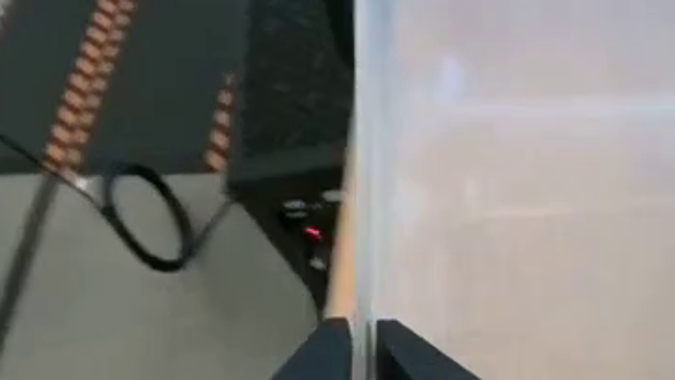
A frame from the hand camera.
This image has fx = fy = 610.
Given the point at (x=248, y=79) and the point at (x=185, y=257), the farther one from the lens is the point at (x=185, y=257).
As the crow flies, the point at (x=84, y=32) to the point at (x=185, y=257) is 0.9 m.
The camera is separated from the point at (x=217, y=62) by 1.7 m.
Relative to the camera, the point at (x=159, y=239) sits at a depth of 1.4 m.
